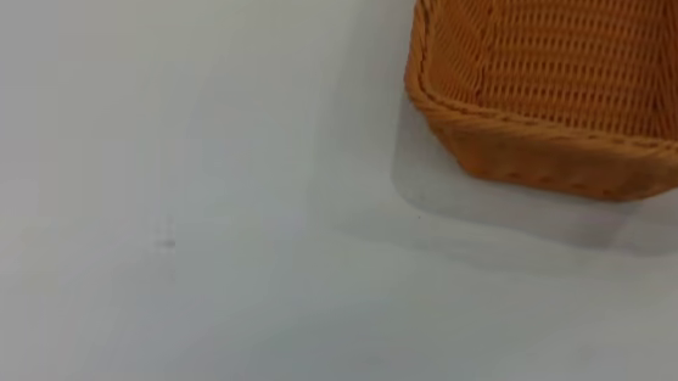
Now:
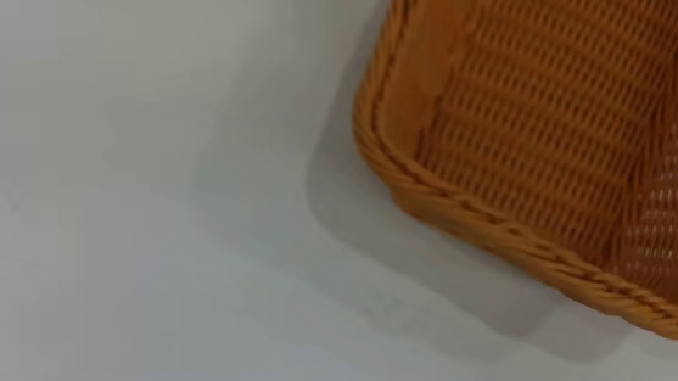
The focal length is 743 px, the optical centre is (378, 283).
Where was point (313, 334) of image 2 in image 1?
[426, 282]
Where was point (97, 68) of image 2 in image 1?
[226, 144]
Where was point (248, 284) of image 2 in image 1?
[367, 258]
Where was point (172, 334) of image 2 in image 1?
[319, 305]
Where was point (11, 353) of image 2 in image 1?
[207, 344]
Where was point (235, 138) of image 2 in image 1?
[332, 163]
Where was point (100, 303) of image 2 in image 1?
[262, 296]
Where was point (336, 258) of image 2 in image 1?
[430, 225]
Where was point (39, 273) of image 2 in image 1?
[215, 285]
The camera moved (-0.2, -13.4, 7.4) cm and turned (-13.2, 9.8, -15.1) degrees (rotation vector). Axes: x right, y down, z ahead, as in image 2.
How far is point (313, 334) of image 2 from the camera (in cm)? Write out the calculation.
In image 1: (426, 282)
Lens distortion: small
With the camera's turn undone = (426, 282) rotated by (13.2, -9.8, 15.1) degrees = (321, 105)
Shift in y = 105 − 334 = -229 px
Pixels from centre = 105 − 283 = -178 px
Depth = (focal length × move down − pixels from centre × move ahead) / shift = (743 × (-13.4) − (-178) × 7.4) / (-229) = (-9956.2 − (-1317.2)) / (-229) = -8639 / (-229) = 37.7 cm
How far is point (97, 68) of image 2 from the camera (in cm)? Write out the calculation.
In image 1: (226, 144)
Lens distortion: small
With the camera's turn undone = (226, 144) rotated by (13.2, -9.8, 15.1) degrees = (142, -114)
Shift in y = -114 − 68 = -182 px
Pixels from centre = -114 − 283 = -397 px
Depth = (focal length × move down − pixels from centre × move ahead) / shift = (743 × (-13.4) − (-397) × 7.4) / (-182) = (-9956.2 − (-2937.8)) / (-182) = -7018.4 / (-182) = 38.6 cm
